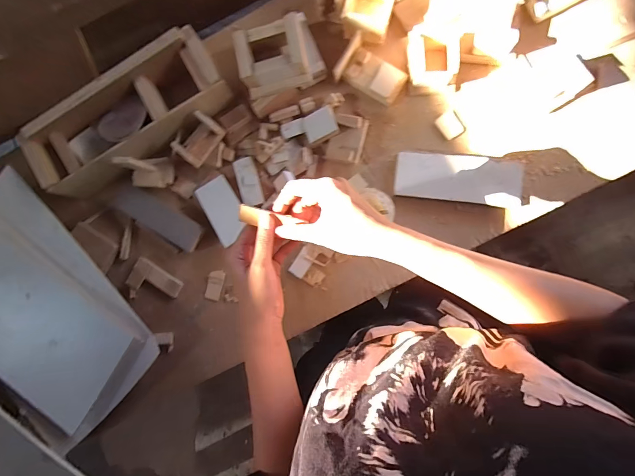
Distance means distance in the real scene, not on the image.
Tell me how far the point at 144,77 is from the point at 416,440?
0.59 metres

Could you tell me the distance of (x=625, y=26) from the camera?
48.2 cm

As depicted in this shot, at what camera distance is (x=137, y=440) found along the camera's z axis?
130.6 centimetres

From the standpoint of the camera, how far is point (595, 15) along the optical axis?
1.641 feet

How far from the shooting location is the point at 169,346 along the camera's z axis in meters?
0.54

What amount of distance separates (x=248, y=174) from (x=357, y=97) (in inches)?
8.64

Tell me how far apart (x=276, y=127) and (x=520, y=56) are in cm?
39.8

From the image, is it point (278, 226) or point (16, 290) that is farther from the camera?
point (16, 290)

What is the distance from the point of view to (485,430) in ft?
0.59

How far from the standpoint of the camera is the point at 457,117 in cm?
51.9

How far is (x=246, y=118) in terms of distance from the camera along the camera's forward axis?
535mm

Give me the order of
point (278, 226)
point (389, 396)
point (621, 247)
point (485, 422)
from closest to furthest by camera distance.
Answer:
point (485, 422)
point (389, 396)
point (278, 226)
point (621, 247)

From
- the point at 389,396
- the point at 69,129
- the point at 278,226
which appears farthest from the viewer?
the point at 69,129

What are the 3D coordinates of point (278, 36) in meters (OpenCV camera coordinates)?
(-0.058, -0.295, 0.476)

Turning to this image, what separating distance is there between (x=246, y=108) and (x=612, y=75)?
56.6cm

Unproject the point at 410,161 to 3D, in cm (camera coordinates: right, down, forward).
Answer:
(14.6, -12.0, 51.1)

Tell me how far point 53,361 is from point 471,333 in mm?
640

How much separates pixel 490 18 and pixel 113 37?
663 mm

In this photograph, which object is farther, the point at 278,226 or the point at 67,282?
the point at 67,282

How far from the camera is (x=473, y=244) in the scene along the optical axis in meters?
0.51

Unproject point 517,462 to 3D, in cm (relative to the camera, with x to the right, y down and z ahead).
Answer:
(9.5, 10.7, 15.5)

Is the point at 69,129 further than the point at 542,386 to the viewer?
Yes

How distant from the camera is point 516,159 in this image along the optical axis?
501 mm
